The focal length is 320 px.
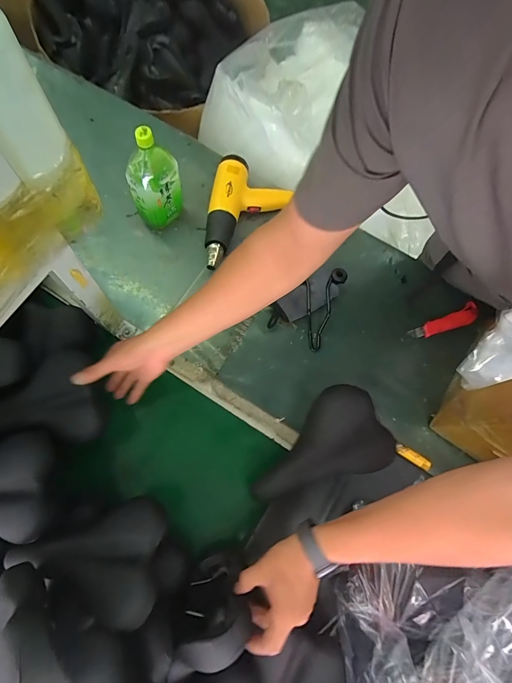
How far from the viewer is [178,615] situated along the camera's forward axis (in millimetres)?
426

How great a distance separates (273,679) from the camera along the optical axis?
0.425 metres

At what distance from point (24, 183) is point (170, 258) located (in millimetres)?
421

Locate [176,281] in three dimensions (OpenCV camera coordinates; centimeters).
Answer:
(-18.9, -13.5, 72.9)

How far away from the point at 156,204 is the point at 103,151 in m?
0.410

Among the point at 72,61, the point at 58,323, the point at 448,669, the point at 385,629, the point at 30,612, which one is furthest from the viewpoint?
the point at 72,61

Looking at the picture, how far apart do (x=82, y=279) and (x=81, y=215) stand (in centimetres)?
10.2

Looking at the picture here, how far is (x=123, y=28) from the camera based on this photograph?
1190mm

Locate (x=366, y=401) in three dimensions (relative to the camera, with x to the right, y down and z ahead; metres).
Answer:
(0.185, 0.107, 0.559)

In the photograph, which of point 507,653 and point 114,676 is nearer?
point 114,676

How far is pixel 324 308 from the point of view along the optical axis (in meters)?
0.731

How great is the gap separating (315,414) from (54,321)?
0.513m

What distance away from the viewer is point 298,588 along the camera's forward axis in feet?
1.310

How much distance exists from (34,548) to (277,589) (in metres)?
0.360

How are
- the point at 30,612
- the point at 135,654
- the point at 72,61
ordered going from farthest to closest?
the point at 72,61, the point at 135,654, the point at 30,612

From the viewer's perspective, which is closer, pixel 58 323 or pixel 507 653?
pixel 507 653

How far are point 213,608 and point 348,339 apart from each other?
1.795 feet

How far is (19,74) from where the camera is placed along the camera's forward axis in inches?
11.60

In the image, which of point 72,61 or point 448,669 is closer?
point 448,669

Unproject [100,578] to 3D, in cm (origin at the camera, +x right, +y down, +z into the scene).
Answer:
(-21.5, 32.6, 39.3)

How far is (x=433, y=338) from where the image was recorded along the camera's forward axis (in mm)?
745

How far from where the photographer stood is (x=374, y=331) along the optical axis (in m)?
0.733

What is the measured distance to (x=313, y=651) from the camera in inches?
17.58
